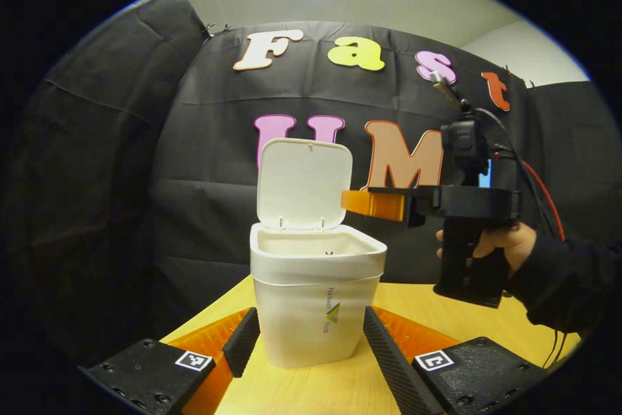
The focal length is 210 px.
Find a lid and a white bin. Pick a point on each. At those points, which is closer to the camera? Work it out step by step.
Lid: pixel (306, 166), depth: about 40.3 cm
White bin: pixel (318, 260), depth: about 25.3 cm
Depths: 25.3 < 40.3
Closer: white bin
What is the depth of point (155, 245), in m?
0.711
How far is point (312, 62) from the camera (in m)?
0.633
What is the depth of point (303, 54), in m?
0.628
